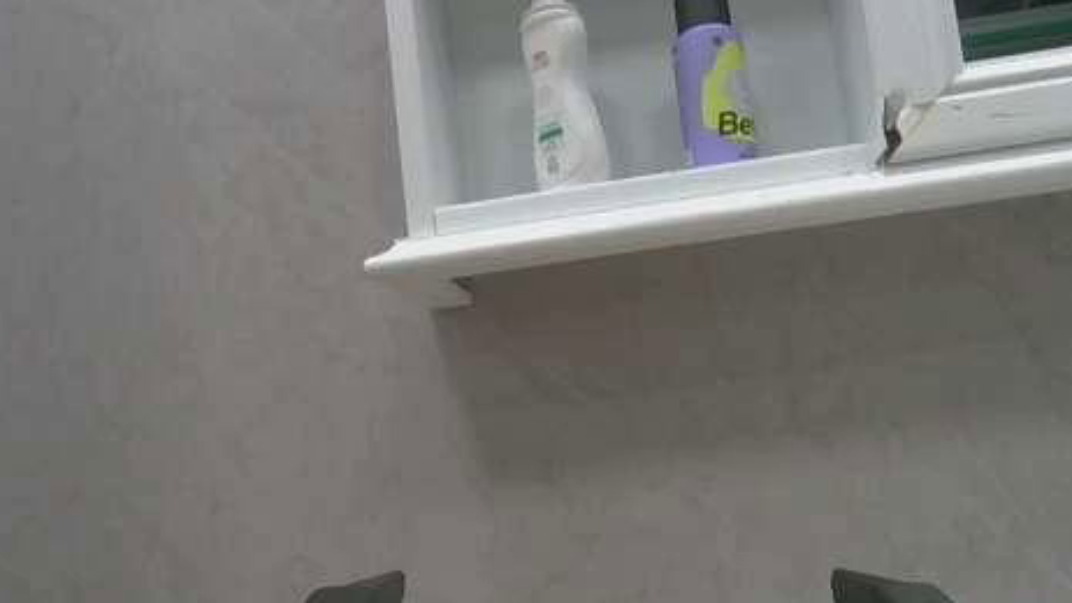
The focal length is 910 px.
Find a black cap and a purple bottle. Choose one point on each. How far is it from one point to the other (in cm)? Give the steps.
Black cap: at (704, 1), depth ~ 53.8 cm
Purple bottle: at (715, 98), depth ~ 53.2 cm
Difference in the image plane ~ 6.0 cm
Depth difference = 53.8 - 53.2 = 0.6 cm
Straight-line distance = sqrt(difference in the image plane**2 + depth difference**2) = sqrt(6.0**2 + 0.6**2) = 6.0 cm
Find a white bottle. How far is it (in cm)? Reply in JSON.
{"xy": [571, 156], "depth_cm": 53.6}
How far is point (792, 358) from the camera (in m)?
0.592
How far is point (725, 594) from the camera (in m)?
0.590
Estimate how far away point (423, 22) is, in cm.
56.2
